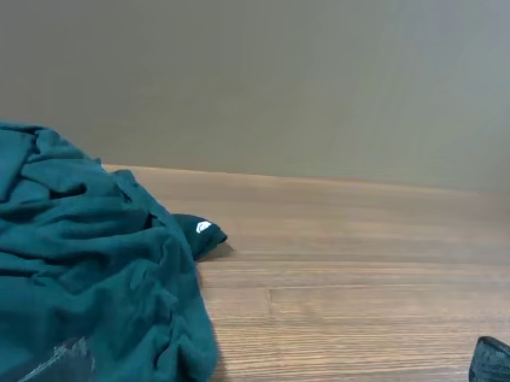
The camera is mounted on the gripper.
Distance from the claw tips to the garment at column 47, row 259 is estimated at 25.2 centimeters.
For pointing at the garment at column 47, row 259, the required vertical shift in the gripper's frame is down.
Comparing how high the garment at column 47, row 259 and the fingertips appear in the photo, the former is higher.
